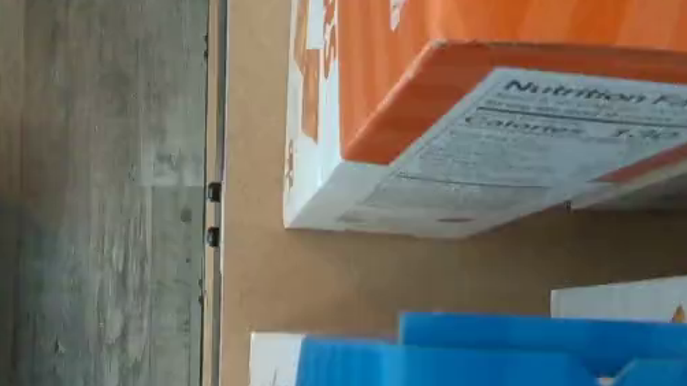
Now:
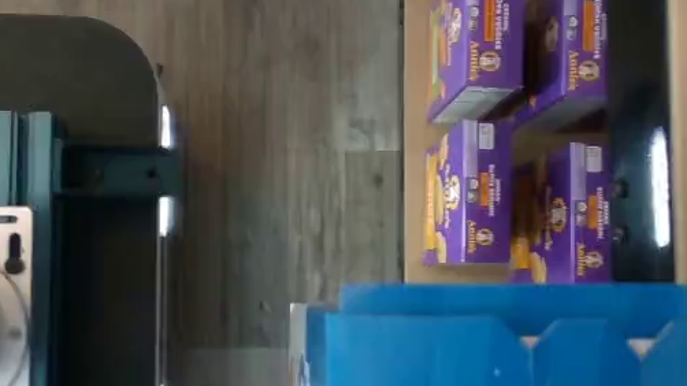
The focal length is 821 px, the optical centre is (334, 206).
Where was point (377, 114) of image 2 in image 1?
[185, 149]
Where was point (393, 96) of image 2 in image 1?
[203, 131]
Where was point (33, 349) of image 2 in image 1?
out of view
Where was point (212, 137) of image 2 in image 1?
[9, 171]
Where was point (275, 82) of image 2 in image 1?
[79, 116]
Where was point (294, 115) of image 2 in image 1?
[98, 149]
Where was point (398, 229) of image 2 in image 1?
[206, 265]
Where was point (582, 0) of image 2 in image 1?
hidden
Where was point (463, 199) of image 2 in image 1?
hidden
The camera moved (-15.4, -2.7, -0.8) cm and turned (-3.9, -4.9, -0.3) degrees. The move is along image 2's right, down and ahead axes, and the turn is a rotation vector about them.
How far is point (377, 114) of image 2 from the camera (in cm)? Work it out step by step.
Same point in image 1: (185, 149)
Lens distortion: small
With the camera's turn undone = (185, 149) rotated by (3.9, 4.9, 0.3) degrees = (256, 93)
Parallax in x = 256 − 377 = -121 px
Pixels from centre = 256 − 334 = -78 px
Depth = (focal length × move right − pixels from centre × move ahead) / parallax = (821 × (-15.4) − (-78) × (-0.8)) / (-121) = (-12643.4 − 62.4) / (-121) = -12705.8 / (-121) = 105.0 cm
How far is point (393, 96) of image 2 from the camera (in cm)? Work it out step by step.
Same point in image 1: (203, 131)
Lens distortion: small
With the camera's turn undone = (203, 131) rotated by (3.9, 4.9, 0.3) degrees = (274, 75)
Parallax in x = 274 − 393 = -119 px
Pixels from centre = 274 − 334 = -60 px
Depth = (focal length × move right − pixels from centre × move ahead) / parallax = (821 × (-15.4) − (-60) × (-0.8)) / (-119) = (-12643.4 − 48) / (-119) = -12691.4 / (-119) = 106.7 cm
